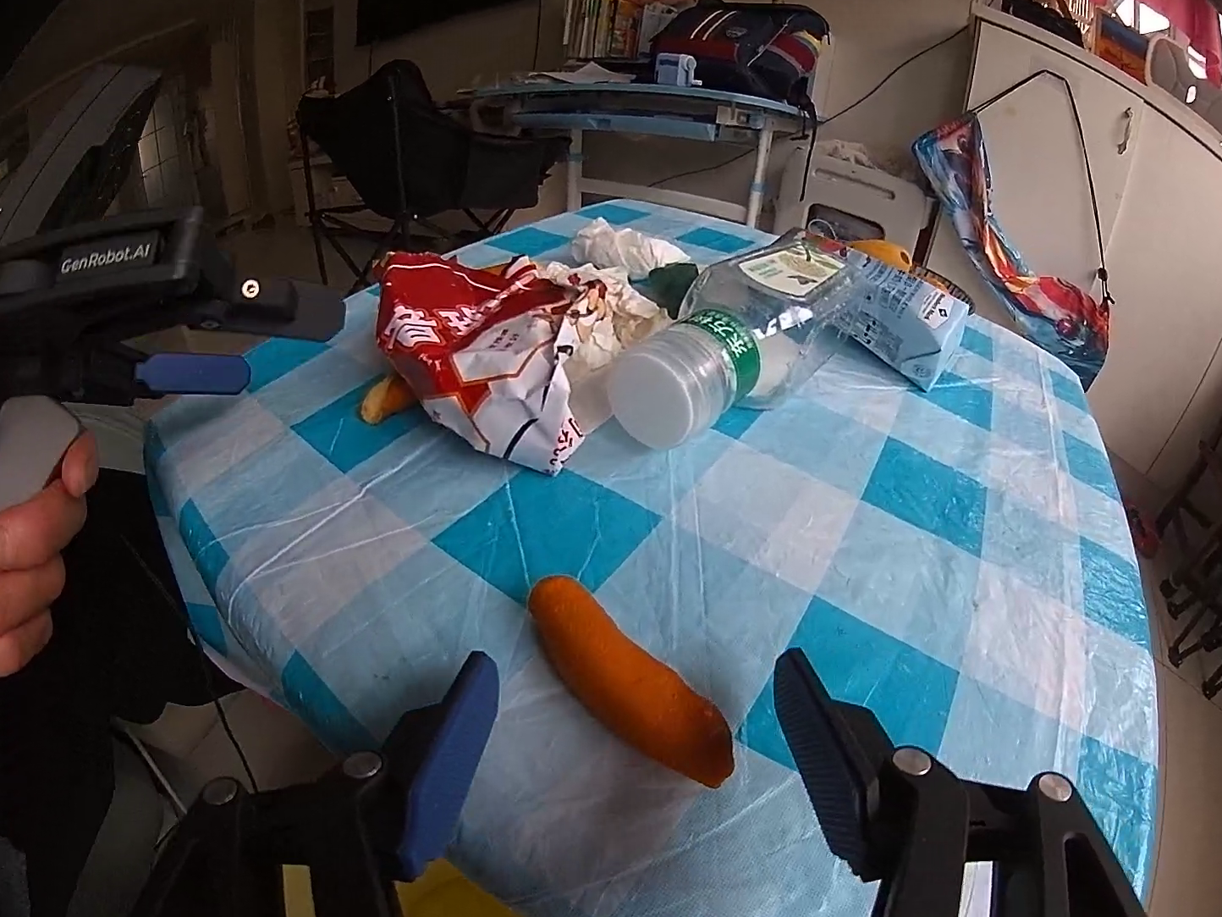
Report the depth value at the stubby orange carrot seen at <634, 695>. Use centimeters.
Somewhere near 11.6 cm.
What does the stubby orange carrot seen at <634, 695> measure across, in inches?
Somewhere near 0.8 in.
